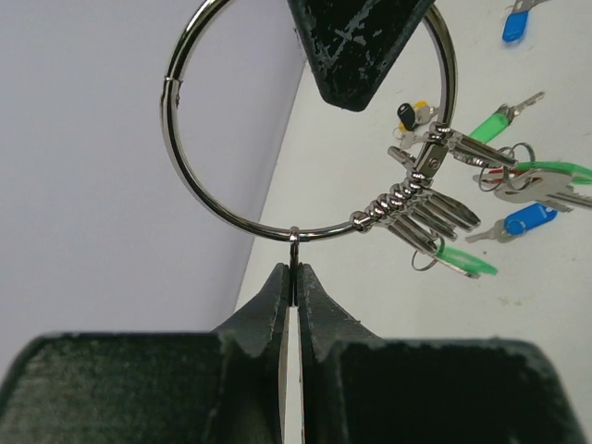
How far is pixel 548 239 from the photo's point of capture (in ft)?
1.11

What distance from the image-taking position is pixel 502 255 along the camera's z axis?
36.8 cm

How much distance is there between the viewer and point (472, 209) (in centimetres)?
40.5

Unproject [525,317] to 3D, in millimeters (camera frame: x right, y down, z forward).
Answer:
(216, 87, 338)

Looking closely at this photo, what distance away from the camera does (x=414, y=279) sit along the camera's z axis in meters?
0.44

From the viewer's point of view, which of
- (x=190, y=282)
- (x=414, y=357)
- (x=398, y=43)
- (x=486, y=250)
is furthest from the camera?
(x=190, y=282)

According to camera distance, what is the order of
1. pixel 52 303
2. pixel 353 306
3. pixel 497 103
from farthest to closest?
pixel 52 303, pixel 353 306, pixel 497 103

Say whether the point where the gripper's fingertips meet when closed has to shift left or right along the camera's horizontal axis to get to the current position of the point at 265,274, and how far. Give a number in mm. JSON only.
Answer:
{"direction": "left", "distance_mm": 58}

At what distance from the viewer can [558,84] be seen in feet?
1.20

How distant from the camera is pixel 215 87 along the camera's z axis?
2.295 feet

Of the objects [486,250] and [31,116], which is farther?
[31,116]

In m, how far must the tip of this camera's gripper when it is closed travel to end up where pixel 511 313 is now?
0.30

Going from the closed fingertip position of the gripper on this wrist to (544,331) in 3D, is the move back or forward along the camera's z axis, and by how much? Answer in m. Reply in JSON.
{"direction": "forward", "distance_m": 0.175}

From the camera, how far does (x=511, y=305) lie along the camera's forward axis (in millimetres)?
350

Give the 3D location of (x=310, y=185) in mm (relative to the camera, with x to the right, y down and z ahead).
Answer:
(25, -72, 653)

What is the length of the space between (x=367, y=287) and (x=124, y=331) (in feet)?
1.49

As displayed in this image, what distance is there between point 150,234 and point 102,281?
0.371 ft

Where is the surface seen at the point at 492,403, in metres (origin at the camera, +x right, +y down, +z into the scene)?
(0.017, 0.015, 0.031)

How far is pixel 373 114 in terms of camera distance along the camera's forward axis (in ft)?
1.86

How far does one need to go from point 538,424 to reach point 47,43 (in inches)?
27.91

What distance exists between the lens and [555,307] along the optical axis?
32.2cm

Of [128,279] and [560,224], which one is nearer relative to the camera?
[560,224]

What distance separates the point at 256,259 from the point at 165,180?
231 mm

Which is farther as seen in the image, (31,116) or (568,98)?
(31,116)

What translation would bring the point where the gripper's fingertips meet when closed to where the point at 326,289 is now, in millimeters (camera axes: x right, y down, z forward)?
(47, 79, 405)

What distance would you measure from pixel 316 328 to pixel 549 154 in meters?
0.38

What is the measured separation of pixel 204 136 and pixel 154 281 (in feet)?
0.96
